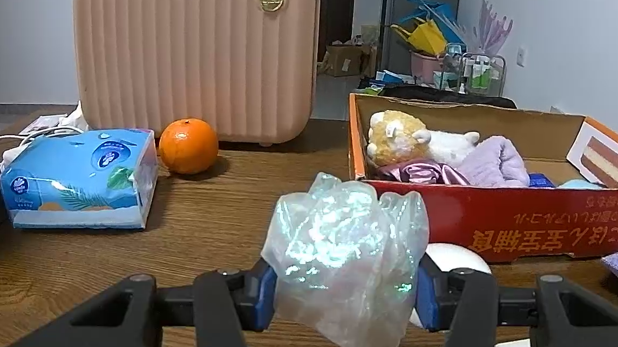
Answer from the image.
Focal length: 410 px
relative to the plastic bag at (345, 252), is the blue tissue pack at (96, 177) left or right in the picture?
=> Left.
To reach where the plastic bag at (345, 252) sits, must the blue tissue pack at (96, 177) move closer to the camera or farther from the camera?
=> Closer.
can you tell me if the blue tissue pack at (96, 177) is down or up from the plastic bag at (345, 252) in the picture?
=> Up.
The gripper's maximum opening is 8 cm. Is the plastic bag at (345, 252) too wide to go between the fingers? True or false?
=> False.
